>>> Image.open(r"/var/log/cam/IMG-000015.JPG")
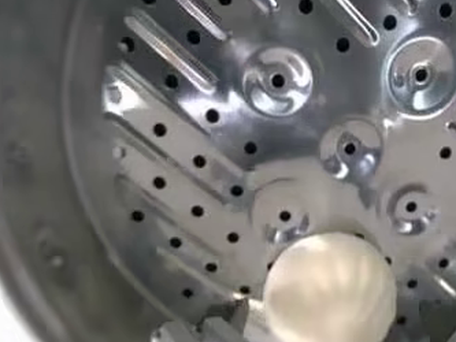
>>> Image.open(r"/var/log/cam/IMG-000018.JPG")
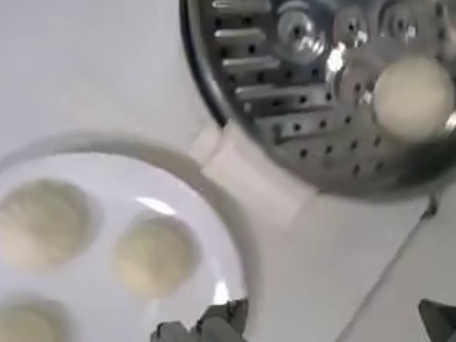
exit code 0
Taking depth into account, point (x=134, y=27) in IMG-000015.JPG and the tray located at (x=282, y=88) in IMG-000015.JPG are 7 centimeters apart.
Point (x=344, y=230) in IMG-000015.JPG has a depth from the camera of 25 centimeters.
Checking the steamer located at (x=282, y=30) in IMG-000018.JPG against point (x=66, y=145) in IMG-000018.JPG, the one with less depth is the steamer located at (x=282, y=30) in IMG-000018.JPG.
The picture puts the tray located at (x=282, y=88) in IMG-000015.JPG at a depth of 23 centimeters.
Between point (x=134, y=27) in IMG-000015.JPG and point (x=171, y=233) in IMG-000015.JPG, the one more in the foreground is point (x=134, y=27) in IMG-000015.JPG.
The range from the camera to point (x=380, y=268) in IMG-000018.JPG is 57 centimeters.
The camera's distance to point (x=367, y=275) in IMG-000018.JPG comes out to 56 centimeters.
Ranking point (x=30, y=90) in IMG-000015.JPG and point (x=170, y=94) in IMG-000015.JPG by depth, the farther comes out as point (x=170, y=94) in IMG-000015.JPG.
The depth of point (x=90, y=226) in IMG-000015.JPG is 25 centimeters.
